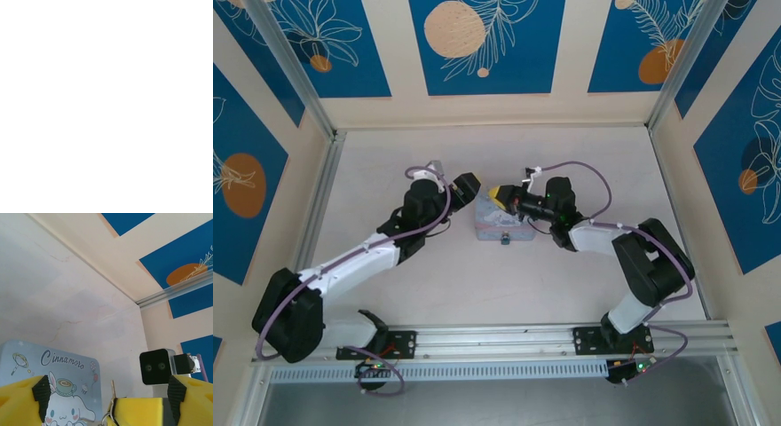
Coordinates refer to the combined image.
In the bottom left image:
Q1. The pale blue cartoon tin @ (52, 368) and the surface at (181, 317): which one is nearer to the camera?
A1. It's the pale blue cartoon tin @ (52, 368).

Q2. So which is further, the surface at (107, 278) or the surface at (182, 288)?
A2. The surface at (182, 288), by depth.

Q3. Please identify which of the surface at (212, 336) and the surface at (89, 400) is nearest the camera.
A3. Should be the surface at (89, 400).

Q4. nearer the camera? the surface at (69, 219) or the surface at (5, 356)
A4. The closer one is the surface at (5, 356).

Q5. Distance from the surface at (181, 317) to the surface at (182, 288)? A rough figure will do.
A5. Roughly 0.13 metres in a straight line.

Q6. What's the length of the vector from the pale blue cartoon tin @ (52, 368) to the surface at (107, 278)? A rough figure will do.
A6. approx 0.49 metres

